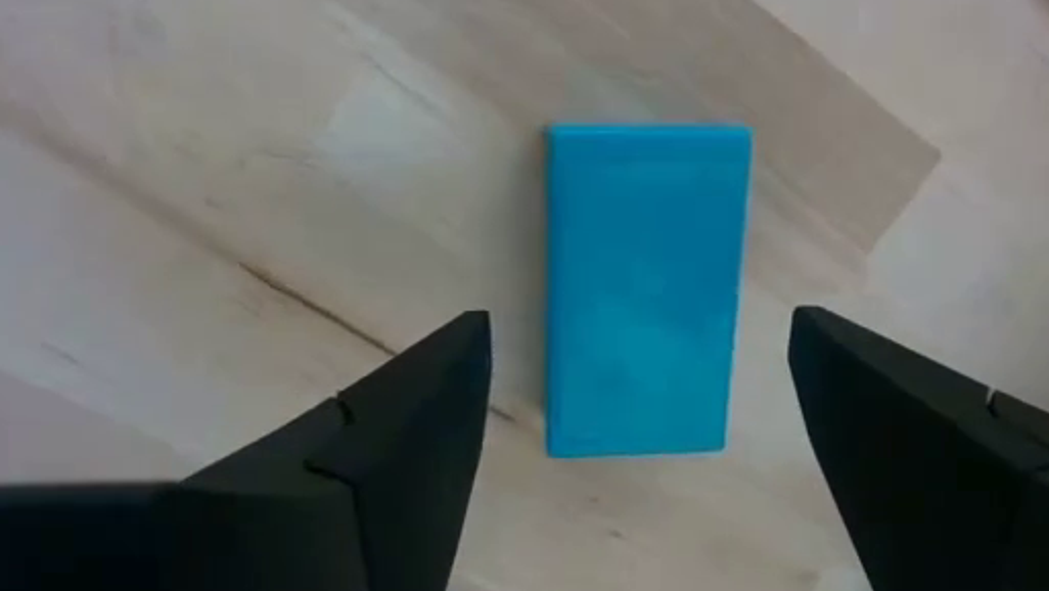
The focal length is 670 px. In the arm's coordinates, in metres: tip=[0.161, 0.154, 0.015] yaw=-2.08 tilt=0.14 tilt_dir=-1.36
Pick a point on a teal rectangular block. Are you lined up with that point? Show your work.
Teal rectangular block: pixel (647, 287)
Going straight down, the gripper lands at: (645, 314)
Error right in the picture ≈ 0.001 m
Error up in the picture ≈ 0.005 m
Picture right, in the arm's axes = (cos(yaw), sin(yaw)) = (cos(-2.08), sin(-2.08)) = (-0.487, -0.873)
Picture up, in the arm's axes = (-sin(yaw), cos(yaw)) = (0.873, -0.487)
Move = error right * picture right + error up * picture up = 0.001 * (-0.487, -0.873) + 0.005 * (0.873, -0.487) = (0.004, -0.003) m
New position = tip + move = (0.161, 0.154) + (0.004, -0.003) = (0.165, 0.151) m
Length of the move = sqrt(0.004^2 + (-0.003)^2) = 0.005 m
Lined up (within 0.02 m)? 0.005 < 0.02, so yes
